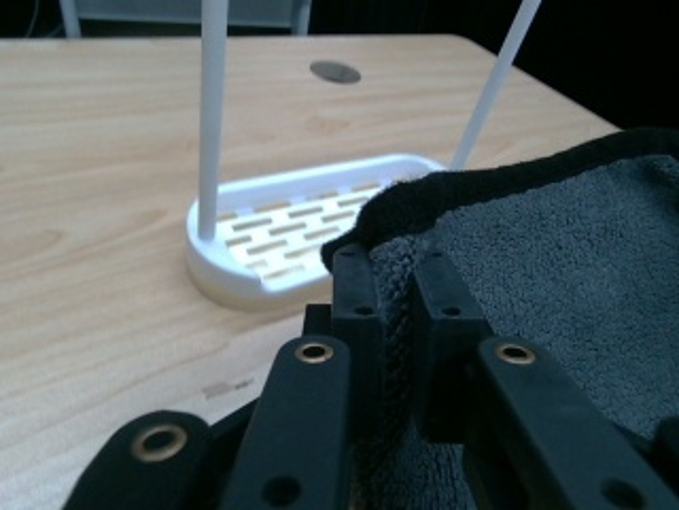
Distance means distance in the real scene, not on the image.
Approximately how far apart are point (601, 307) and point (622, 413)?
0.031 meters

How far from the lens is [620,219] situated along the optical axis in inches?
6.14

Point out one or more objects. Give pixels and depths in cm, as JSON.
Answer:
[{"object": "cloth", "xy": [573, 279], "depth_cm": 14.0}, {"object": "tray", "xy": [302, 226], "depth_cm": 24.4}]

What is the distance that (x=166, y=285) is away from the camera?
21.4 cm

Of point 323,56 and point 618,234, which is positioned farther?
point 323,56

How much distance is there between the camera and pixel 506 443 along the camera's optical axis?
60 mm

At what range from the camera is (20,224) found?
0.224m

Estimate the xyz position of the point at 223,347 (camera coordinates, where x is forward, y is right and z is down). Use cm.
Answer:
(19.6, -4.9, 3.9)

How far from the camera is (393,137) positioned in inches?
14.26

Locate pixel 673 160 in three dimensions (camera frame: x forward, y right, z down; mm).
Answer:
(163, 120, -34)

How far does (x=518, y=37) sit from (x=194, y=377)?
0.217m

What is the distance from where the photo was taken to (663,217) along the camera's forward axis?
0.162 metres

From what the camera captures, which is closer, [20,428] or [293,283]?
[20,428]

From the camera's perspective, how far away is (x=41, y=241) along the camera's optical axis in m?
0.219

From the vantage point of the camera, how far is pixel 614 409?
133mm

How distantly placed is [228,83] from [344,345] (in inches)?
13.80

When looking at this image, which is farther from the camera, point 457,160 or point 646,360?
point 457,160

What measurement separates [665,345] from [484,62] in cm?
47.1
